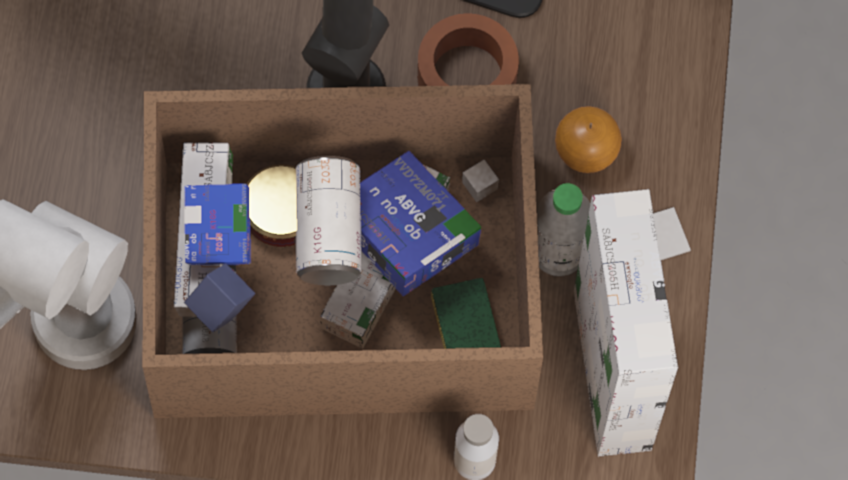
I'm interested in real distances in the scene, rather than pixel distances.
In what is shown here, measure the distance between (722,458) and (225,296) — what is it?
3.634 feet

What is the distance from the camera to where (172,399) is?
3009mm

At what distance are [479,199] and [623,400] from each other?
0.365 m

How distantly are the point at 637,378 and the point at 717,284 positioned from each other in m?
1.141

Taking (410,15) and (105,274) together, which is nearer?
(105,274)

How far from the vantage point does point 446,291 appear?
309.2 cm

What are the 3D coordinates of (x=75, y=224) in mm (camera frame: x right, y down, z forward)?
(-347, -15, 2901)

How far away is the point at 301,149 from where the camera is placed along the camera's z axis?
10.302ft

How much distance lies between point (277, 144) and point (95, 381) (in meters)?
0.319

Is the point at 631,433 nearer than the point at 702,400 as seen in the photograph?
Yes

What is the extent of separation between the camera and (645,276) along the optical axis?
9.307ft

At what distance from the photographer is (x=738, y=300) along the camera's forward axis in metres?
3.937

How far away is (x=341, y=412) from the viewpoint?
3067 millimetres

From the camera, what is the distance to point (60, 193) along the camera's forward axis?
10.352 feet

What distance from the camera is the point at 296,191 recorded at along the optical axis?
9.894 ft

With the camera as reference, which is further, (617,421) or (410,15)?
(410,15)

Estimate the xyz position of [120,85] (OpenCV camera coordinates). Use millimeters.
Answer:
(-333, -170, 3202)
